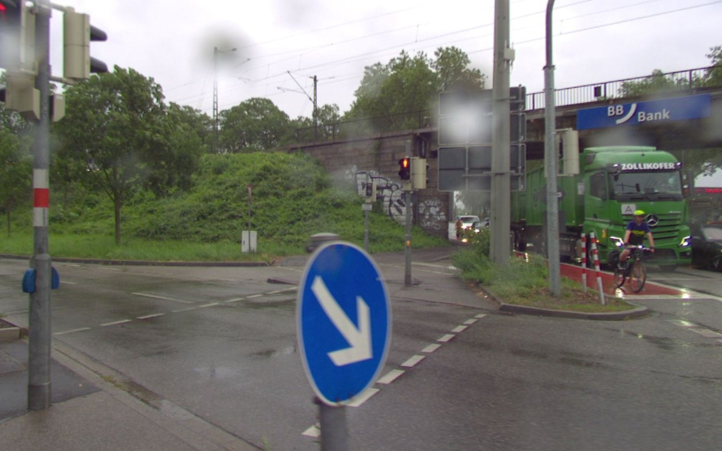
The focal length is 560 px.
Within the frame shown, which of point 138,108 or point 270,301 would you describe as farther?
point 138,108

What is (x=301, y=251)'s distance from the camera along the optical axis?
82.6ft

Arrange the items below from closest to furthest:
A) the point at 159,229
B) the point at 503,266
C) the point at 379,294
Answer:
the point at 379,294
the point at 503,266
the point at 159,229

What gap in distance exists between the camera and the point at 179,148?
85.4 ft

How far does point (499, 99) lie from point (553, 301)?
5519 millimetres

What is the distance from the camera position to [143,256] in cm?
2179

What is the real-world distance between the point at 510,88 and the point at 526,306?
20.5ft

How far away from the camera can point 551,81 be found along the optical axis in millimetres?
10768

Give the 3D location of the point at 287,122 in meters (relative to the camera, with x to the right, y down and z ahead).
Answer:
(-10.11, -13.77, 75.45)

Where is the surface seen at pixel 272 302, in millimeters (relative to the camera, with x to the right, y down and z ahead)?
(-1723, 1462, 10757)

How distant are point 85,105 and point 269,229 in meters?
10.3

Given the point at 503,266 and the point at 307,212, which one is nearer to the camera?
the point at 503,266

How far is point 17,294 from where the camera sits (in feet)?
38.4

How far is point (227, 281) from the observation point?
15.4 m

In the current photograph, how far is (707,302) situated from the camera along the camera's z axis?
1097 centimetres

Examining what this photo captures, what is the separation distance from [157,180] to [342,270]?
33.3ft

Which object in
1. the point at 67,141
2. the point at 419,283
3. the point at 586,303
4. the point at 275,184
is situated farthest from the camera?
the point at 275,184

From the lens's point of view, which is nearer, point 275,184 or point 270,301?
point 270,301

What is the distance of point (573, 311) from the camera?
9592 millimetres

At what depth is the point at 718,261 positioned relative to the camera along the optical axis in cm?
1716

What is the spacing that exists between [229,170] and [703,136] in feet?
85.9

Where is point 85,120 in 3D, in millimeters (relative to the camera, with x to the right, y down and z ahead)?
(-12876, -4767, 25074)

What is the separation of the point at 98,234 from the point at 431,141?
20.4m
